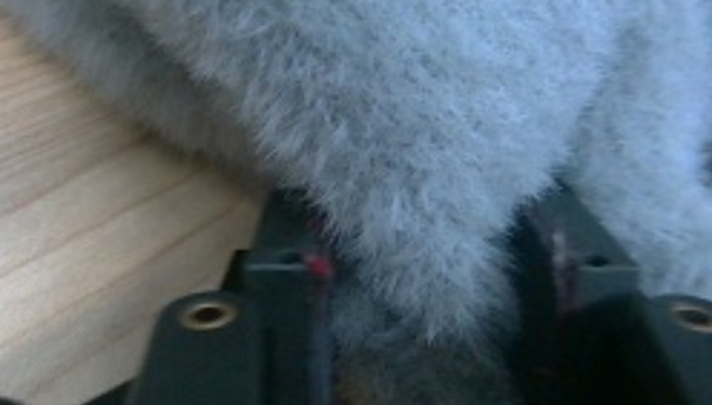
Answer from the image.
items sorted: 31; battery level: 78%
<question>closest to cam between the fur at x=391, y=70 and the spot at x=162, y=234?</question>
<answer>fur at x=391, y=70</answer>
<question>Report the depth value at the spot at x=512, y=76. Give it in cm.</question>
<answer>9.6</answer>
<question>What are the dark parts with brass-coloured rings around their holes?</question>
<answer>The gripper's jaws</answer>
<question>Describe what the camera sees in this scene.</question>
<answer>A soft, fluffy grey-blue object, perhaps a plush toy, fills the upper part of the view and hangs down between two dark gripper jaws. Below and to the left is a light wooden surface with visible grain. The image is somewhat blurry.</answer>
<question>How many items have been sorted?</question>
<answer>31 items have been sorted.</answer>
